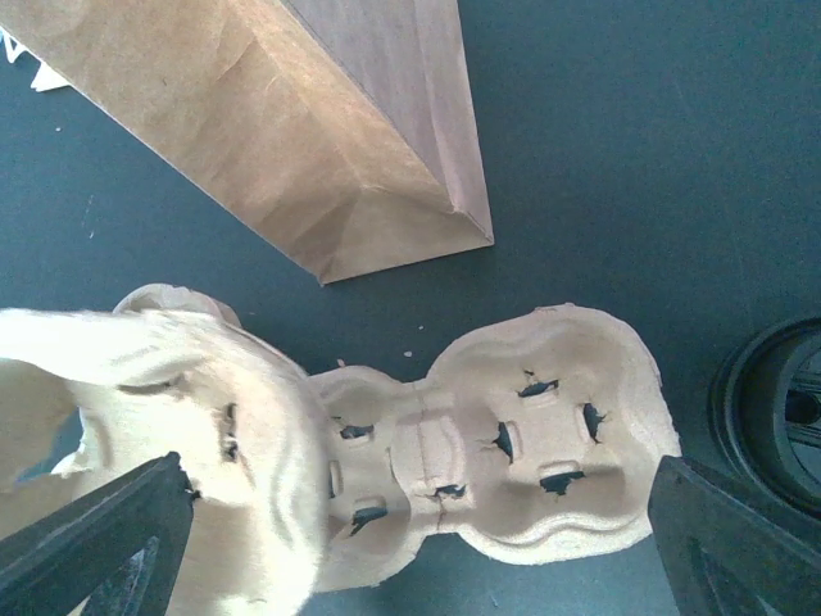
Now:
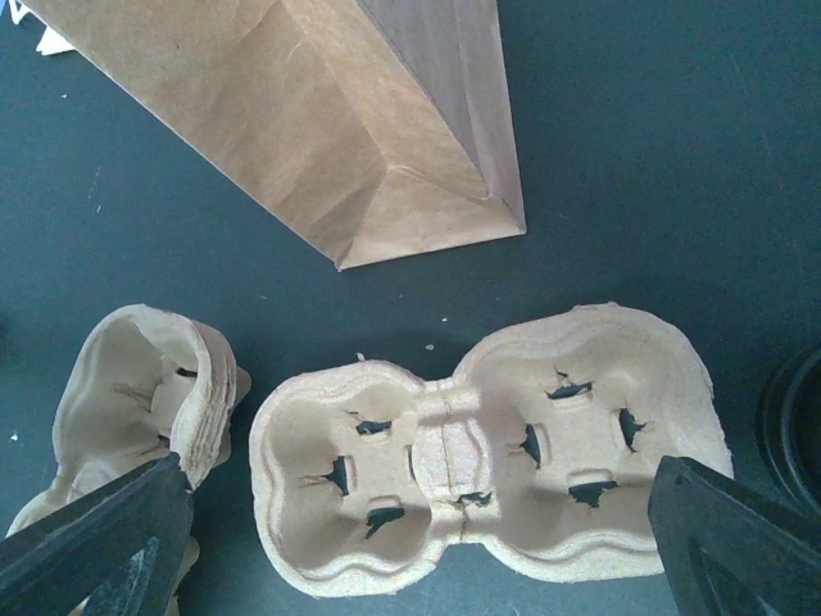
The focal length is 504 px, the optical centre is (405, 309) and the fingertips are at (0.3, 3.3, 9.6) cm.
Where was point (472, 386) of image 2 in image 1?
[445, 386]
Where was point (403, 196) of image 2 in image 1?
[378, 213]
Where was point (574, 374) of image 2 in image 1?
[539, 372]
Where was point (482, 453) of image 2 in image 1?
[456, 448]
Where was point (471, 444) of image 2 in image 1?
[445, 439]
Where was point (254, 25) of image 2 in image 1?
[233, 62]
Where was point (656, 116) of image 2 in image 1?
[606, 132]
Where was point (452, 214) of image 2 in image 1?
[424, 228]
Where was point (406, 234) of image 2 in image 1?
[383, 248]
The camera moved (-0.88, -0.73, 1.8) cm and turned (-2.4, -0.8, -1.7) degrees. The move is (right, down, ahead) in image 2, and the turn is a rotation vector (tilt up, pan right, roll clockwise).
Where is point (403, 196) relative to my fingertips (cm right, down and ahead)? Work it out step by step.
Match in image 1: (378, 213)
Lens distortion: small
With the camera's turn undone = (378, 213) rotated by (2.4, 0.8, 1.7) degrees = (388, 190)
Disparity in x = 388 − 403 = -15 px
Pixels from centre = 388 − 405 = -17 px
Depth = (focal length × move right − pixels from centre × move ahead) ÷ disparity = (504 × (-0.88) − (-17) × 1.8) ÷ (-15) = (-443.52 − (-30.6)) ÷ (-15) = -412.92 ÷ (-15) = 27.5 cm
Right of the camera = (x − centre x) × depth ÷ focal length = (403 − 405) × 27.5 ÷ 504 = -0.1 cm
Down from the camera = (y − centre y) × depth ÷ focal length = (196 − 309) × 27.5 ÷ 504 = -6.2 cm
From the fingertips = (right, down, depth) − fingertips = (-0.1, -6.2, 27.5) − (0.3, 3.3, 9.6) = (-0.4, -9.5, 17.9) cm
Is that point where the fingertips would close? no
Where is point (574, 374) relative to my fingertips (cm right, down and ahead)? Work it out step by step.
Match in image 1: (539, 372)
Lens distortion: small
With the camera's turn undone = (539, 372) rotated by (2.4, 0.8, 1.7) degrees = (544, 355)
Disparity in x = 544 − 574 = -30 px
Pixels from centre = 544 − 405 = 139 px
Depth = (focal length × move right − pixels from centre × move ahead) ÷ disparity = (504 × (-0.88) − 139 × 1.8) ÷ (-30) = (-443.52 − 250.2) ÷ (-30) = -693.72 ÷ (-30) = 23.1 cm
Right of the camera = (x − centre x) × depth ÷ focal length = (574 − 405) × 23.1 ÷ 504 = 7.7 cm
Down from the camera = (y − centre y) × depth ÷ focal length = (374 − 309) × 23.1 ÷ 504 = 3.0 cm
From the fingertips = (right, down, depth) − fingertips = (7.7, 3.0, 23.1) − (0.3, 3.3, 9.6) = (7.4, -0.3, 13.5) cm
Is that point where the fingertips would close? no
